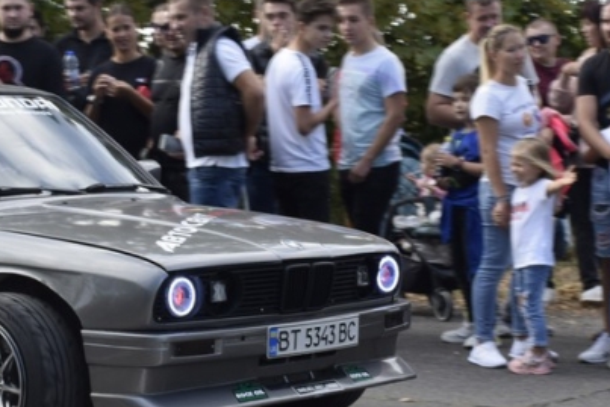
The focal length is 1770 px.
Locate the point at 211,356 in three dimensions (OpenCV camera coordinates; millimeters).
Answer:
(-358, 583, 6724)

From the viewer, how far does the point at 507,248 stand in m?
9.67

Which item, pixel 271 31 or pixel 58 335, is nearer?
pixel 58 335

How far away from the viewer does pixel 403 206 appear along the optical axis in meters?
12.0

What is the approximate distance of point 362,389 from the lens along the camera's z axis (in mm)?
7508

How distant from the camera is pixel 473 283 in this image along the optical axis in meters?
10.2

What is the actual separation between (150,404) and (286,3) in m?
4.89

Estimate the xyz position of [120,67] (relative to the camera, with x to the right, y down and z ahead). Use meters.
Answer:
(-1.15, -0.85, 11.05)

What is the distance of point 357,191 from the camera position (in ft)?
34.9

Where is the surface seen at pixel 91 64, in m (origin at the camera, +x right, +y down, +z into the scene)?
(-1.38, -0.90, 11.46)

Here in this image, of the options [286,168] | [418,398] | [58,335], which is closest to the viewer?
[58,335]

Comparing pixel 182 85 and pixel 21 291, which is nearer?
pixel 21 291

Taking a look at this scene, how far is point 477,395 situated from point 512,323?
1121mm

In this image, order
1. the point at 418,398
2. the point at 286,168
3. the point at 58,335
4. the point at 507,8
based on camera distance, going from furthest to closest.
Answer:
the point at 507,8, the point at 286,168, the point at 418,398, the point at 58,335

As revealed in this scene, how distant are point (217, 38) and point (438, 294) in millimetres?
2642

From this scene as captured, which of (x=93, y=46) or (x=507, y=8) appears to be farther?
(x=507, y=8)

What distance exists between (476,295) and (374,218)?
1.04 m

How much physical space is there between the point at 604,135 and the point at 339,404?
2.61 meters

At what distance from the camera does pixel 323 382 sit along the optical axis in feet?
23.9

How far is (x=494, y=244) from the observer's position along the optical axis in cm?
966

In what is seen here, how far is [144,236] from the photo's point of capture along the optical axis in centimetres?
697

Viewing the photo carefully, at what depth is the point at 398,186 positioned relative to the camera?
39.7 ft

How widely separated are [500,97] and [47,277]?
11.8 feet
